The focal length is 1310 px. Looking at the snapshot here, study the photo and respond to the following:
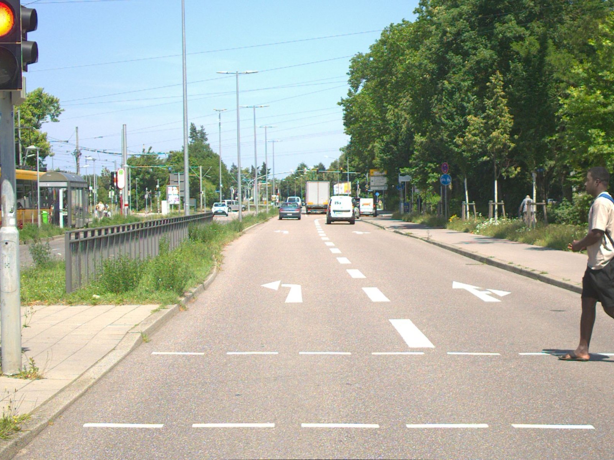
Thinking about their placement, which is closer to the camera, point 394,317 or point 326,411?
point 326,411

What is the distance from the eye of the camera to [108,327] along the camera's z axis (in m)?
14.3

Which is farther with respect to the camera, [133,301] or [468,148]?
[468,148]

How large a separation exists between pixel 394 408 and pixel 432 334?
5.00 meters

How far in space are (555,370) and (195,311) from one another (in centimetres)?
691

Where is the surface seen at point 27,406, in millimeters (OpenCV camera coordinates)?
(-1825, 1144, 8593)

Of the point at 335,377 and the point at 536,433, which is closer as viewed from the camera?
the point at 536,433

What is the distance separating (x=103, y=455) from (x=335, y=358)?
4900 mm

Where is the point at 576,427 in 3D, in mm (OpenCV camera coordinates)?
(1811, 1323, 8824)

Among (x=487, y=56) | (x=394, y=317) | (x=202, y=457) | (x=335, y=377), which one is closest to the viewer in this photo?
(x=202, y=457)

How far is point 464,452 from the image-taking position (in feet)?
26.1

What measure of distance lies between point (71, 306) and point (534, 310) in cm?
616

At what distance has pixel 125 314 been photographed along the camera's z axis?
15853 millimetres

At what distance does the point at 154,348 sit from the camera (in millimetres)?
13222

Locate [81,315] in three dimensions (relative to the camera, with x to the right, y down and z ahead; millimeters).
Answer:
(-2710, 1017, 15809)

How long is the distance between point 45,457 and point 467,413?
313 cm

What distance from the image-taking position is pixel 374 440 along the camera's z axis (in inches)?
324

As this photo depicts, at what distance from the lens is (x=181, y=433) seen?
27.7 feet

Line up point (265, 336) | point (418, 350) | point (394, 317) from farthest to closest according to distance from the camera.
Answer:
point (394, 317), point (265, 336), point (418, 350)

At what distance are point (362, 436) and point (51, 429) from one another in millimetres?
2002

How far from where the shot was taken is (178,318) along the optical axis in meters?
15.9

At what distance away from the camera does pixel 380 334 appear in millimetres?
14613

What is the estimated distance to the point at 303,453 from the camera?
25.4 ft
